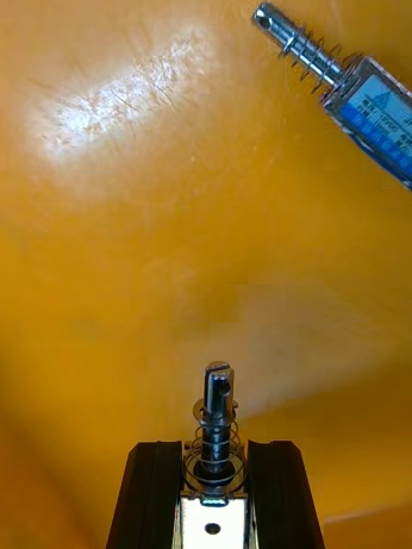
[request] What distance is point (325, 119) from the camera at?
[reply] 11.1 cm
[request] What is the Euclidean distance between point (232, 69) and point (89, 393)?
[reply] 11.1 cm
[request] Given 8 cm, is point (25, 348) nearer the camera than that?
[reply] No
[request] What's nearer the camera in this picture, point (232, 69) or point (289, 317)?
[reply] Point (232, 69)
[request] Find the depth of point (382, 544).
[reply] 15.3 cm
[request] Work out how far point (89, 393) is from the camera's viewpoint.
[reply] 15.9 cm
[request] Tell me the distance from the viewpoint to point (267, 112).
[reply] 11.2 cm
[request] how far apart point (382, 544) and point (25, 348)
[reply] 13.0 cm
